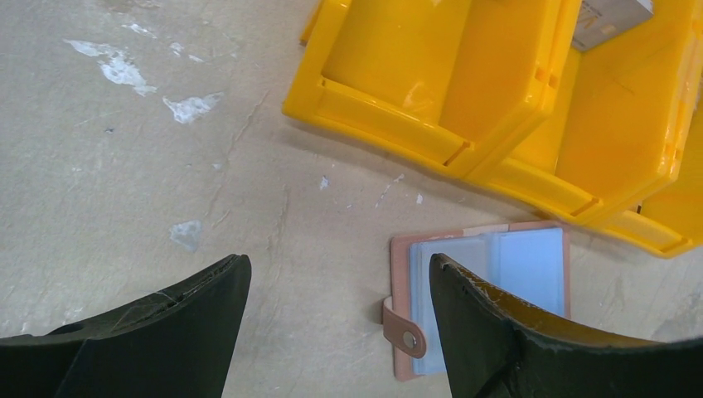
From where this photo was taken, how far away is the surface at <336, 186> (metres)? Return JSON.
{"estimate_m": 0.230}

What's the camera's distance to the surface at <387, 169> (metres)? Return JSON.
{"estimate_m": 0.243}

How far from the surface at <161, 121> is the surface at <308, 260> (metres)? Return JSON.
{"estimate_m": 0.115}

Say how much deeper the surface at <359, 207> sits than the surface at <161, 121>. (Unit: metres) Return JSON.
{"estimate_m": 0.045}

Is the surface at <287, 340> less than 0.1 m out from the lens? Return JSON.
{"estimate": false}

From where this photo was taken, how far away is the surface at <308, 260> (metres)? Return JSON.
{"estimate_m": 0.225}

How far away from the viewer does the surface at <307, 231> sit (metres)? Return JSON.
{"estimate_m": 0.224}

